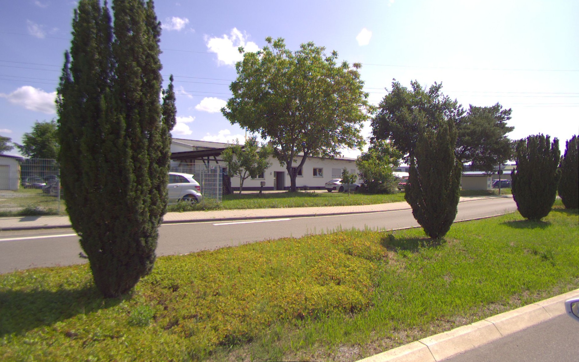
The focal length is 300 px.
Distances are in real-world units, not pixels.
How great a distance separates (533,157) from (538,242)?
580cm

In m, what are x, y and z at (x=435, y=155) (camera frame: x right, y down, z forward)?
(3.47, -0.63, 7.16)

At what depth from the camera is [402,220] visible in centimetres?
1141

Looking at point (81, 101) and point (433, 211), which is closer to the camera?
point (81, 101)

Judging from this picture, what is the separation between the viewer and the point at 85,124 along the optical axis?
2886 millimetres

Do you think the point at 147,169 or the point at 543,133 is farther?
the point at 543,133

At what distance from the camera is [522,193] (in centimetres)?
1122

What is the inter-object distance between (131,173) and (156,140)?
1.52 feet

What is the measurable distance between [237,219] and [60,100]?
8028mm

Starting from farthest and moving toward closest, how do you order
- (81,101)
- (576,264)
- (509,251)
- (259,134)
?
(259,134) > (509,251) > (576,264) > (81,101)

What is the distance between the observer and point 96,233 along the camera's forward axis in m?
7.61

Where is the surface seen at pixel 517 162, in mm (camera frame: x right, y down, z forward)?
(8749, -766, 11499)

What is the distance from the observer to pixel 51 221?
29.1 feet

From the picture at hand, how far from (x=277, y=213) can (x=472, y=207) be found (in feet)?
39.3

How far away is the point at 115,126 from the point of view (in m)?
2.92

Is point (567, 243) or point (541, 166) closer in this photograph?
point (567, 243)

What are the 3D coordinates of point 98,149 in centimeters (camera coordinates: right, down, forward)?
(-187, -31, 288)

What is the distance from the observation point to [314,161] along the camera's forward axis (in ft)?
129

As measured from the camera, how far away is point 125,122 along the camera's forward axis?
10.3ft

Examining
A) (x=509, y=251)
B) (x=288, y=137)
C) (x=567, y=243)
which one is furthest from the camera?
(x=288, y=137)

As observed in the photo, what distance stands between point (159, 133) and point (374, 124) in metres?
35.6

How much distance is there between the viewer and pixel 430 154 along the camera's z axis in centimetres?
716

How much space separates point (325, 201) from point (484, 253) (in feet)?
34.2
